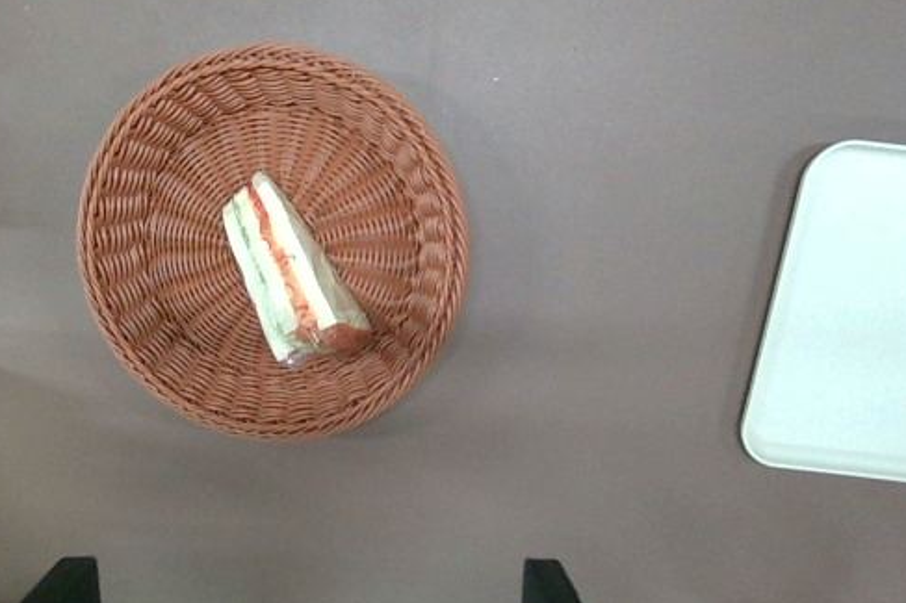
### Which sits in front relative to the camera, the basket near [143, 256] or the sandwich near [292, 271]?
sandwich

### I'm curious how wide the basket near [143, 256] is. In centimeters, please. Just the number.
28.9

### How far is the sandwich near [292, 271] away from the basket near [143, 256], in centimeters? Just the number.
15.7

